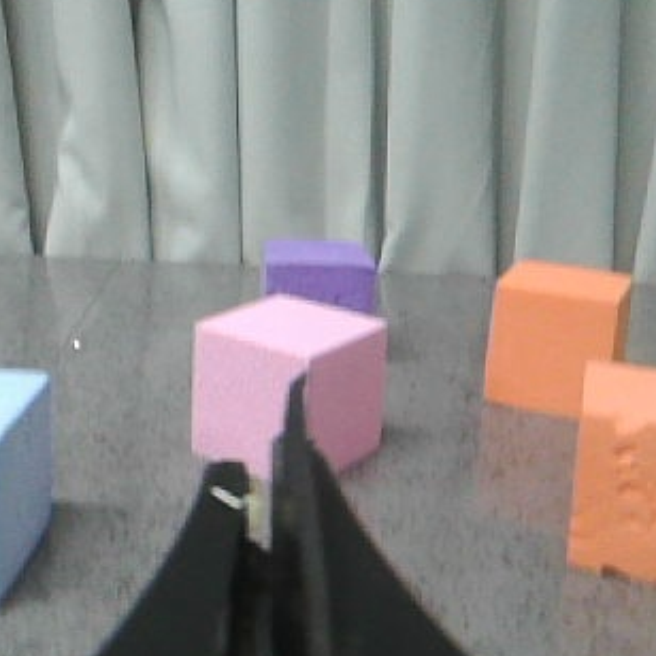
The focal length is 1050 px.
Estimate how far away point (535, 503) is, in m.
0.430
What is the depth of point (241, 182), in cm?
78.5
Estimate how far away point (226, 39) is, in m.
0.750
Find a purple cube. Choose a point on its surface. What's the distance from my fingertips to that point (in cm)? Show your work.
Where the fingertips would meet: at (276, 537), depth ~ 11.7 cm
Purple cube: at (333, 273), depth ~ 56.3 cm
Ahead = object depth - fingertip depth = 56.3 - 11.7 = 44.6 cm
Right of the fingertips ~ 4.2 cm
Down from the fingertips ~ -1.9 cm
Total distance = sqrt(ahead**2 + right**2 + down**2) = sqrt(44.6**2 + 4.2**2 + (-1.9)**2) = 44.8 cm
